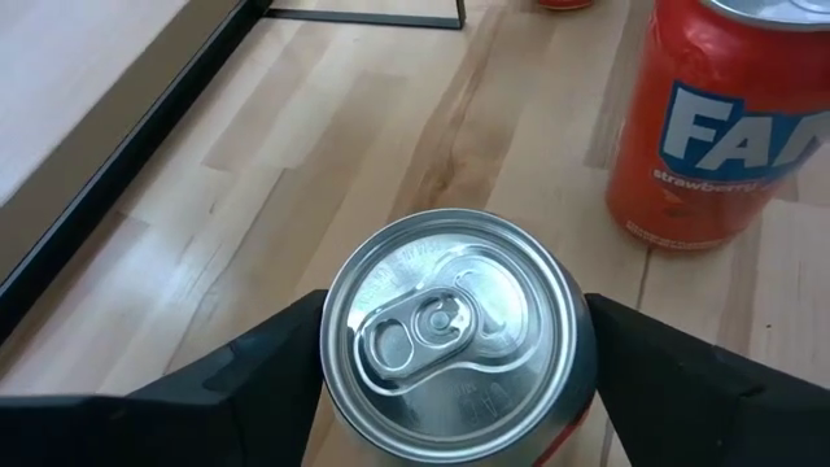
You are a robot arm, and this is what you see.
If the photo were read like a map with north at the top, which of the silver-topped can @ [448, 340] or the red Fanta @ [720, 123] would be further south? the silver-topped can
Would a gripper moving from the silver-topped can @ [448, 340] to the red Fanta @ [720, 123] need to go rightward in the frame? yes
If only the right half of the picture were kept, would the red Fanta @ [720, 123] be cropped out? no
